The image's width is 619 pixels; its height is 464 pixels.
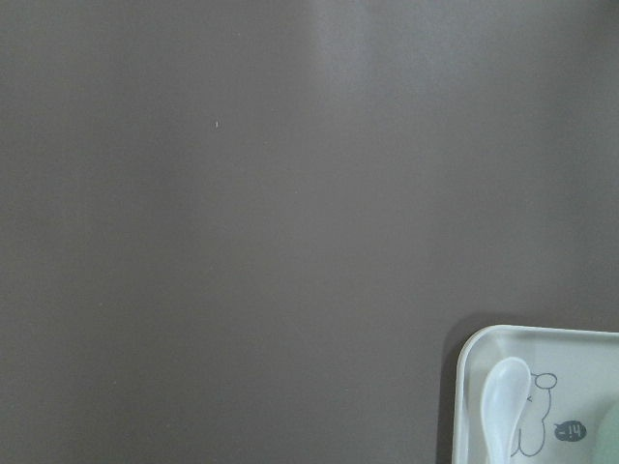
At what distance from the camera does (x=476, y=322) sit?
13.37 inches

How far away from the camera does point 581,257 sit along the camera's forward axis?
0.362 meters

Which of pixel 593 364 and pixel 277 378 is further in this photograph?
pixel 593 364

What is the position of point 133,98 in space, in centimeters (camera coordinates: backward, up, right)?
(-30.3, 9.2, -11.9)

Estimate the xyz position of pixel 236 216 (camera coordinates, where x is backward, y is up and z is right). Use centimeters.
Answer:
(-31.0, 1.3, -5.1)

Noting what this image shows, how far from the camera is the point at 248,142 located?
31.6 cm

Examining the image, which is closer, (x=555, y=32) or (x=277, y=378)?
(x=277, y=378)

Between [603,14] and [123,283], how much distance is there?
444 mm

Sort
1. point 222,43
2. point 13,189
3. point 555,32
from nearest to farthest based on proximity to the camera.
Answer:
point 13,189
point 222,43
point 555,32

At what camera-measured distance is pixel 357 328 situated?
0.321 metres

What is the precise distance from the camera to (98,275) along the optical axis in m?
0.291

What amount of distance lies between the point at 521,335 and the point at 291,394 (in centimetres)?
18.0

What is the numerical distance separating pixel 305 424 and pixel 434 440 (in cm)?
9.7

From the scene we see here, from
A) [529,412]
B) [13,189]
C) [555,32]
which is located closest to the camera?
[13,189]

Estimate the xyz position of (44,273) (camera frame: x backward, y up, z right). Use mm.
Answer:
(-285, -24, -168)

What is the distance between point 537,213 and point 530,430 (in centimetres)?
16.7

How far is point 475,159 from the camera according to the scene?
0.349 m

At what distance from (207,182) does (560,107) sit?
29.0 centimetres

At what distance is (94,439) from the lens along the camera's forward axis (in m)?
0.283

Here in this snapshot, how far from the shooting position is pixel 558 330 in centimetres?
34.2

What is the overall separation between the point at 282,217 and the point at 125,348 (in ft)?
0.442

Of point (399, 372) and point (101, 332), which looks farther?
point (399, 372)

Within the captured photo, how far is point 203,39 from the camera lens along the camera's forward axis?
12.41 inches
